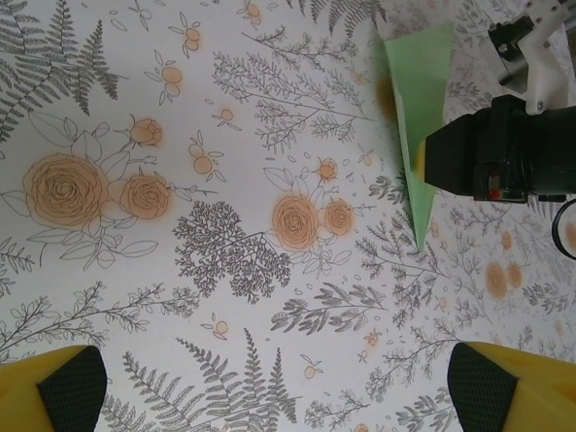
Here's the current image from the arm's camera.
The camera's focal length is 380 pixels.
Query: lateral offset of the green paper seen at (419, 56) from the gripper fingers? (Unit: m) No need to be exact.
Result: right 0.13
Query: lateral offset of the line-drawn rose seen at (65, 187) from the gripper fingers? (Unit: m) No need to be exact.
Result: left 0.11
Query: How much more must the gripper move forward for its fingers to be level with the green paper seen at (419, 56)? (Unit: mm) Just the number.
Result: 306
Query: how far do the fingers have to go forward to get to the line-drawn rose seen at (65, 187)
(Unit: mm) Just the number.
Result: 117
